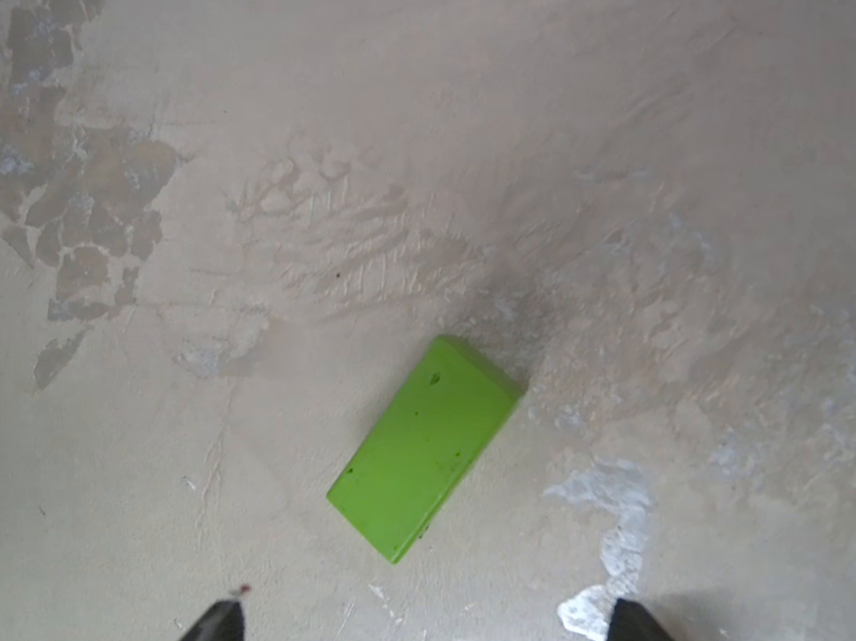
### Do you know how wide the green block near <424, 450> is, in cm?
3.0

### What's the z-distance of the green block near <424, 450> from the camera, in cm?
16.2

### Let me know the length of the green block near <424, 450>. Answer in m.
0.064

